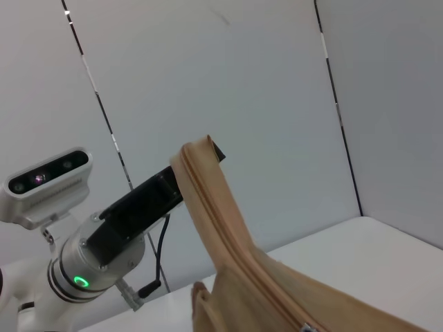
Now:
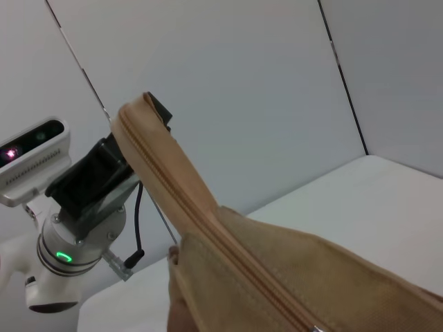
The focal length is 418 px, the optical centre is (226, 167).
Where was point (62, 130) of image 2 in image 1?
[87, 161]
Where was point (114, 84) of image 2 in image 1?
[127, 121]
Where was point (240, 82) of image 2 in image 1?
[247, 132]
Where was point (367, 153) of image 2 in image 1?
[362, 214]
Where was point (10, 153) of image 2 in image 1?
[38, 177]
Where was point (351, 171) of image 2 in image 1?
[347, 229]
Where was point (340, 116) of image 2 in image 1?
[339, 175]
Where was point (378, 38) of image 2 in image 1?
[383, 106]
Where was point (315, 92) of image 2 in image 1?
[318, 149]
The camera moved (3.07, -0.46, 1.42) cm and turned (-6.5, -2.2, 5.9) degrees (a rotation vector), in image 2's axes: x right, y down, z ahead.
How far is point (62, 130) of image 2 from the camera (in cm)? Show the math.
In image 1: (87, 161)
Lens distortion: small
With the camera's turn undone = (87, 161) rotated by (6.5, 2.2, -5.9) degrees = (101, 127)
Disparity in x = 101 − 62 = 39 px
Pixels from centre = 101 − 226 = -125 px
Depth = (focal length × move right − pixels from centre × move ahead) / disparity = (418 × 3.07 − (-125) × 1.42) / 39 = (1283.26 − (-177.5)) / 39 = 1460.76 / 39 = 37.5 cm
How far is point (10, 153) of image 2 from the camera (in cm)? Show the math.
In image 1: (38, 177)
Lens distortion: small
With the camera's turn undone = (38, 177) rotated by (6.5, 2.2, -5.9) degrees = (56, 148)
Disparity in x = 56 − 10 = 46 px
Pixels from centre = 56 − 226 = -170 px
Depth = (focal length × move right − pixels from centre × move ahead) / disparity = (418 × 3.07 − (-170) × 1.42) / 46 = (1283.26 − (-241.4)) / 46 = 1524.66 / 46 = 33.1 cm
